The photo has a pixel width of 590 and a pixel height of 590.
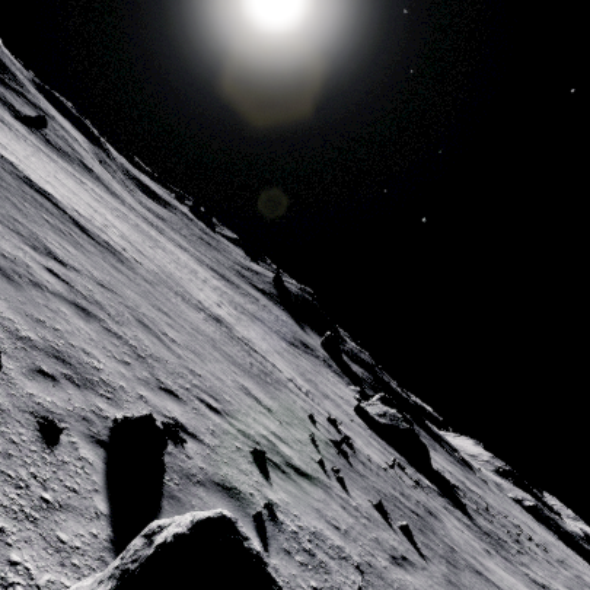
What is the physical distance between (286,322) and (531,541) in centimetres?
3451

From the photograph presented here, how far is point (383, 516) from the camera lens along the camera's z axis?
11438 mm

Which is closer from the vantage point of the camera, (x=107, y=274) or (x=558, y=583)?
(x=107, y=274)

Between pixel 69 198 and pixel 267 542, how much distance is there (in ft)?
57.8

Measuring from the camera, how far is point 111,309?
30.8ft

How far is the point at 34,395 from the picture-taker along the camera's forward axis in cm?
462

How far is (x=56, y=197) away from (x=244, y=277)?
58.7m

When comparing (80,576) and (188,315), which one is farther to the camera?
(188,315)

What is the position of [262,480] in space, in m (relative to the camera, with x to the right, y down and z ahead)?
(-0.53, 2.85, 7.50)

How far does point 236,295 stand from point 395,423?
23.5 m

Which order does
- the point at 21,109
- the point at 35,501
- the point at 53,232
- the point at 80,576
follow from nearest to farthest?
the point at 80,576 < the point at 35,501 < the point at 53,232 < the point at 21,109

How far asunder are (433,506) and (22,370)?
19159 mm

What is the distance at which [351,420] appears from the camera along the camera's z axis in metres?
27.4

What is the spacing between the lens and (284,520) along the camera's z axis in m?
6.76

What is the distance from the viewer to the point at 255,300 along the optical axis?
61029 millimetres

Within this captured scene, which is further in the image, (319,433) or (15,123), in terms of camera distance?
(15,123)

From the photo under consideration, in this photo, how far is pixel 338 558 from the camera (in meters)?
7.06

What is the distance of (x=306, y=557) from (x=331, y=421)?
40.7ft

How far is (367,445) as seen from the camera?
72.2 ft

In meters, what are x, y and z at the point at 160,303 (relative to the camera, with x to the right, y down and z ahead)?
(-4.10, 0.23, 13.99)

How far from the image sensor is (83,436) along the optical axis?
469 cm

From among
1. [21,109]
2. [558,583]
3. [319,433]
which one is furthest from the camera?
[21,109]

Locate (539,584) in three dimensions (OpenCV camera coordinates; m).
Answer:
(11.15, 13.22, 23.24)
